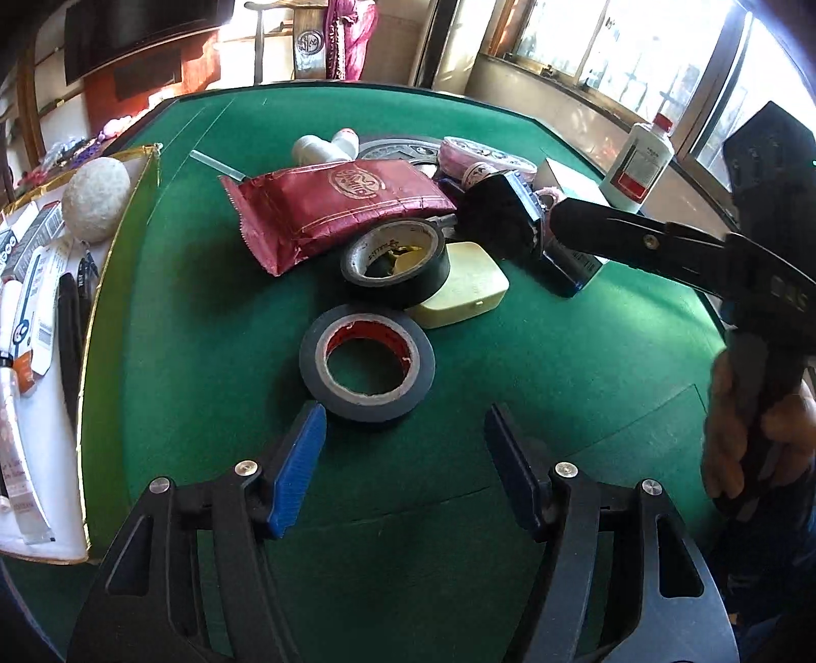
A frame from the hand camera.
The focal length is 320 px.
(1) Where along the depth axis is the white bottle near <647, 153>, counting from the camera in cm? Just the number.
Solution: 29.5
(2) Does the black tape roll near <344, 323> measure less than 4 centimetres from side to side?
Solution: No
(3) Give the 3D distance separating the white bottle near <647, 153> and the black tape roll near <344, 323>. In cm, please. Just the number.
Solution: 48.2
